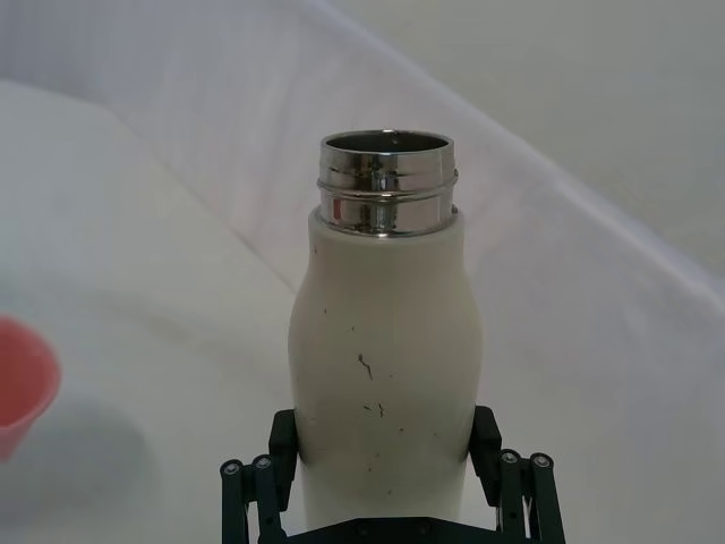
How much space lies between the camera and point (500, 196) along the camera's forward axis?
17.65 inches

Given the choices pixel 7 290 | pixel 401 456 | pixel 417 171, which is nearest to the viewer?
pixel 417 171

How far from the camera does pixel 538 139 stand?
20.80 inches

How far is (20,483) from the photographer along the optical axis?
225 millimetres

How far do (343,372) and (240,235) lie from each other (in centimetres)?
50.1

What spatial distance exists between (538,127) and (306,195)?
0.289 metres

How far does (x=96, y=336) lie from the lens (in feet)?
1.081

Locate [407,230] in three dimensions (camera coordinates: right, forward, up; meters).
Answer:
(0.011, 0.115, 0.012)

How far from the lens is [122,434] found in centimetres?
27.9

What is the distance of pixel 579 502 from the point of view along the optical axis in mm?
451

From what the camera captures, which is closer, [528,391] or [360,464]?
[360,464]

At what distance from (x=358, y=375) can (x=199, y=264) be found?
0.414 m

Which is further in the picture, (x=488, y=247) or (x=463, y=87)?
(x=463, y=87)

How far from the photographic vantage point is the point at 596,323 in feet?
1.396

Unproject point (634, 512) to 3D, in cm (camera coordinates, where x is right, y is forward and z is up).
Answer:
(26.1, 43.0, -22.8)

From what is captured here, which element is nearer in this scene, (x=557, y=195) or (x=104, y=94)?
(x=557, y=195)

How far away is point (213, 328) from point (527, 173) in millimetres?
338

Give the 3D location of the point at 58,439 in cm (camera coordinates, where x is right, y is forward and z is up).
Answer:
(-17.6, 25.3, -9.2)

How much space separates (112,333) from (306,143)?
30.6 centimetres

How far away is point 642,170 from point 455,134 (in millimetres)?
218

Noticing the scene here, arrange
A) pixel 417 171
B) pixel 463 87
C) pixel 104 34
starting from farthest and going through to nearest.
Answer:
pixel 104 34 > pixel 463 87 > pixel 417 171

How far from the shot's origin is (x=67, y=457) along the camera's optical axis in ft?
0.813

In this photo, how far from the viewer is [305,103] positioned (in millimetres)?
526
